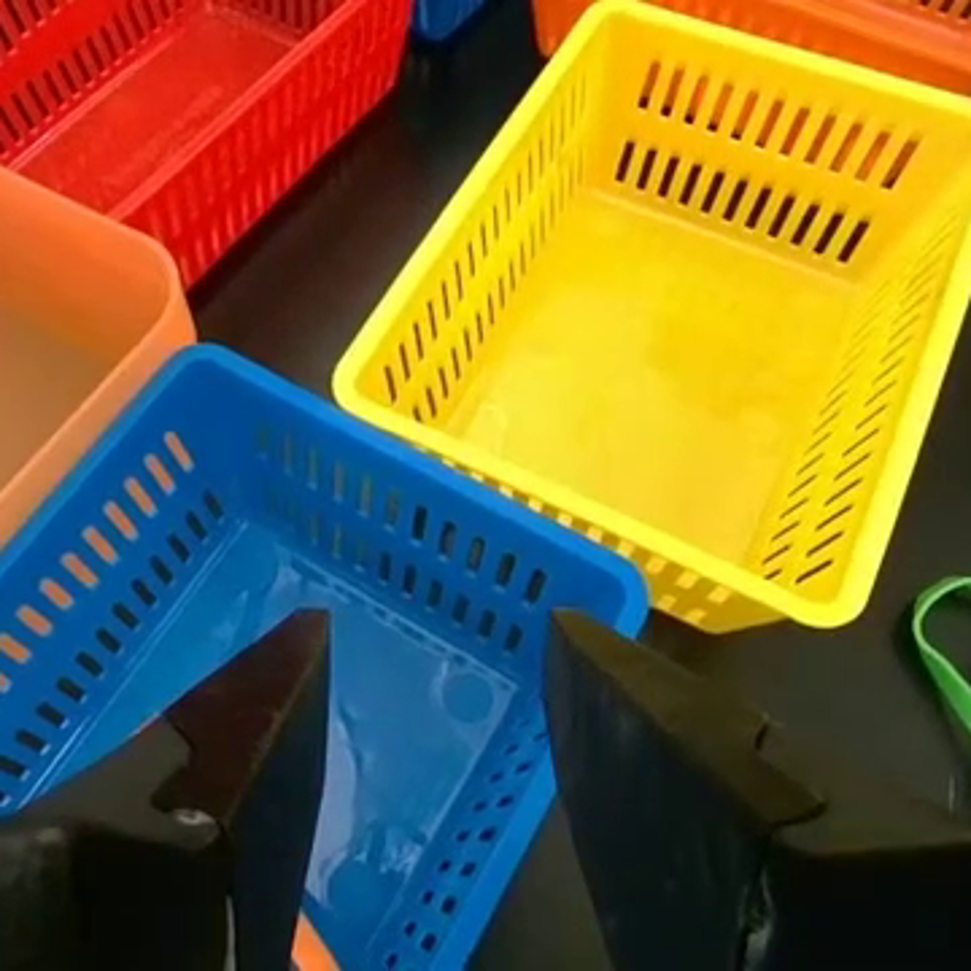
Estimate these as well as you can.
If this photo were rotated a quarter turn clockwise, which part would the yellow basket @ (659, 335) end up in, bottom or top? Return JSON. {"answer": "bottom"}
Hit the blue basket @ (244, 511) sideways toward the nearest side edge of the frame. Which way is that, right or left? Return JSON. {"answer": "left"}
